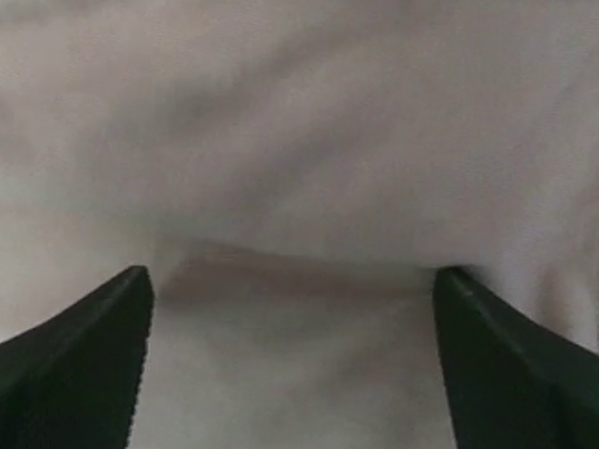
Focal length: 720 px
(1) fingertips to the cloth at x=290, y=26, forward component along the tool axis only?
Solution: about 1.3 inches
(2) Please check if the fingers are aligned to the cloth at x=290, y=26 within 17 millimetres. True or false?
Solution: false
